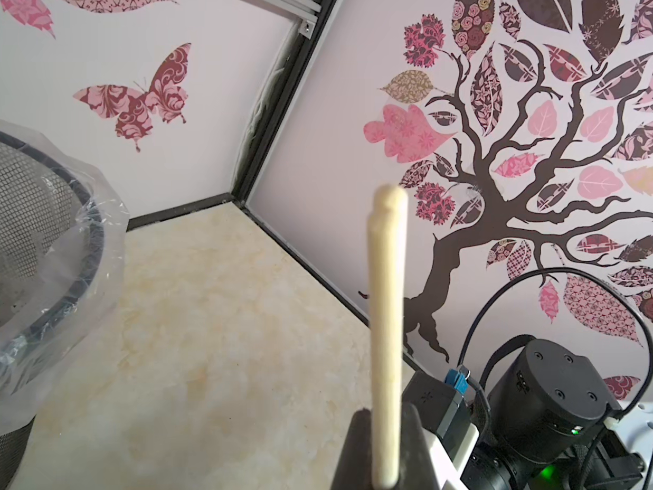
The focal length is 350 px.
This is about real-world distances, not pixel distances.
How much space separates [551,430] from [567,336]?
58.5cm

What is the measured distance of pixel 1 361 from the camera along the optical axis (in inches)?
7.95

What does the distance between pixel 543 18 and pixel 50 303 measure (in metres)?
0.735

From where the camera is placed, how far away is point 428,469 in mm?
73

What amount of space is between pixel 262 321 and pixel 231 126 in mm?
397

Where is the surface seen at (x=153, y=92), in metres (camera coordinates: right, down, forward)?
(-0.268, -0.228, 0.601)

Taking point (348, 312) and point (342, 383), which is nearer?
point (342, 383)

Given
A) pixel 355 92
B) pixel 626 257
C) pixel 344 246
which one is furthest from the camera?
pixel 344 246

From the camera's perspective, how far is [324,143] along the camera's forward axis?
810mm

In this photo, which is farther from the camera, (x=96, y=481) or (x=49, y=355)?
(x=96, y=481)

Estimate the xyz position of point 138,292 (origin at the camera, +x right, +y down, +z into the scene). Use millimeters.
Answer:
(-280, 67, 593)

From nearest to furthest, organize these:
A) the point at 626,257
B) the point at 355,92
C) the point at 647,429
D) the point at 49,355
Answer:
the point at 49,355, the point at 647,429, the point at 626,257, the point at 355,92

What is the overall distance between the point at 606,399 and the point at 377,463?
240 mm

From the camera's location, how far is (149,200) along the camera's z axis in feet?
2.439

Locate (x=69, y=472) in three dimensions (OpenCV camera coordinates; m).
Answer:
(-0.256, 0.215, 0.411)

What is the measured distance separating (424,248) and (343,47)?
0.436 m

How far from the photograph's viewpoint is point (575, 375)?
0.227 metres

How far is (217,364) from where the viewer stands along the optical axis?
1.861 feet

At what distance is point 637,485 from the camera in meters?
0.258

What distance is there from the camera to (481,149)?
2.143 ft

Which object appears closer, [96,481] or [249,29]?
[96,481]

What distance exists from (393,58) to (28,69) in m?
0.553

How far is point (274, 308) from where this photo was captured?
0.699 metres
